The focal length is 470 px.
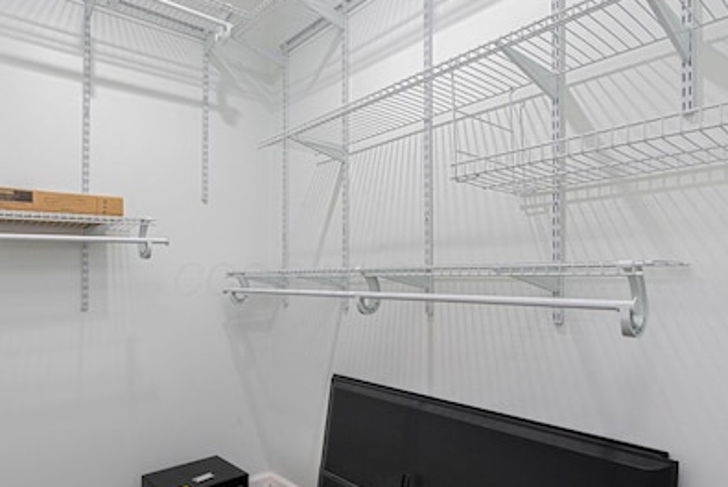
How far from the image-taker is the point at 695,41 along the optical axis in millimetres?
1366

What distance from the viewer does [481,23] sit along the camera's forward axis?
5.98ft

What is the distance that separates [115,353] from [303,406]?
0.96 metres

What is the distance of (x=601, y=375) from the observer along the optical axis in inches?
57.4

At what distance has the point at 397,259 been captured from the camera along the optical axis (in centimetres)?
203

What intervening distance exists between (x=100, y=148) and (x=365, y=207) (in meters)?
1.23

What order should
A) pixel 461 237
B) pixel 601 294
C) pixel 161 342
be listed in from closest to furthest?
pixel 601 294
pixel 461 237
pixel 161 342

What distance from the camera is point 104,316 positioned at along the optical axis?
196 cm

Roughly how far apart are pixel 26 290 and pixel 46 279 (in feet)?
0.29

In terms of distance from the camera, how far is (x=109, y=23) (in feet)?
6.82

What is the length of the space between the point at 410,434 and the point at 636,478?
2.27 ft

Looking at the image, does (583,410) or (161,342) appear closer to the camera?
(583,410)

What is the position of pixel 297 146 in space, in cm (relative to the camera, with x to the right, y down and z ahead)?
(-38, -51, 254)

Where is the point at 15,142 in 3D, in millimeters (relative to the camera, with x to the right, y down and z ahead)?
(-1424, -411, 1753)

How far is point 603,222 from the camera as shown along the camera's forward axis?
1.49m

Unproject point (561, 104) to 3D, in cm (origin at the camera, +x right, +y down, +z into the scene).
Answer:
(58, -41, 159)

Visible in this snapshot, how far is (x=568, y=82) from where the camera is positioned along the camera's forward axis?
5.19 feet

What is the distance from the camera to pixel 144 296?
2098mm

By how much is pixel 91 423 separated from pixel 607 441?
76.7 inches

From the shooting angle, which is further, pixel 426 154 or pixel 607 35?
pixel 426 154

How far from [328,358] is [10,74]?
184cm

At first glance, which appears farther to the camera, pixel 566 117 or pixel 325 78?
pixel 325 78

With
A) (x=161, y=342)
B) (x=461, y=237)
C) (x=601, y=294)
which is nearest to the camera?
(x=601, y=294)
